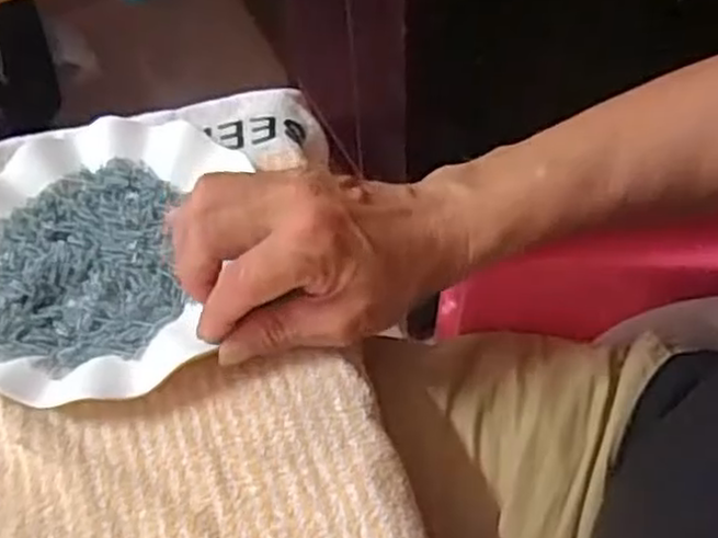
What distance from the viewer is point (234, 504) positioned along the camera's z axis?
355 millimetres

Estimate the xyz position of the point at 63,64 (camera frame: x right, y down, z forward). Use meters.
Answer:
(-0.495, -0.343, 1.313)

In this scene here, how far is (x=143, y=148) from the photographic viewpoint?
0.467 meters

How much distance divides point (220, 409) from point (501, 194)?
174 mm

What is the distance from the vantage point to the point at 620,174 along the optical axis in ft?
1.318

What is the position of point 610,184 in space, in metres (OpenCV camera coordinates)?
(0.122, -0.041, 0.403)

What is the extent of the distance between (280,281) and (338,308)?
3.3cm

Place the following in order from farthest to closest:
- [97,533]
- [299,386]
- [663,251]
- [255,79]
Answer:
1. [255,79]
2. [663,251]
3. [299,386]
4. [97,533]

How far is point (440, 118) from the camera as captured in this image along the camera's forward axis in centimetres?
102.8

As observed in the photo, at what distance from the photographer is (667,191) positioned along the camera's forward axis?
0.412 meters

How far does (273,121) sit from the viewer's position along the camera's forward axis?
497 millimetres

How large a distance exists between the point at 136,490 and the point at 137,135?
21.6 centimetres

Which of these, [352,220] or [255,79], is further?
[255,79]

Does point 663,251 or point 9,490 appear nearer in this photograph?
point 9,490

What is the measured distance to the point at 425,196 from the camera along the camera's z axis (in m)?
0.396

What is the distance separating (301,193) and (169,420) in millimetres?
127

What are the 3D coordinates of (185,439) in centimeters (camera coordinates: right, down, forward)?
(-8.2, 8.1, 37.3)

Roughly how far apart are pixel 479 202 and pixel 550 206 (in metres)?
0.035

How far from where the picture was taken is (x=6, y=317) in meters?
0.396

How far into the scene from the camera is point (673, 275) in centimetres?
45.1

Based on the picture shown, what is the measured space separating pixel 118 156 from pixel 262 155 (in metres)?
0.085

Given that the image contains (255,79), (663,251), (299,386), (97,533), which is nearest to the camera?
(97,533)

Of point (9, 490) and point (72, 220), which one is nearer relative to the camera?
point (9, 490)
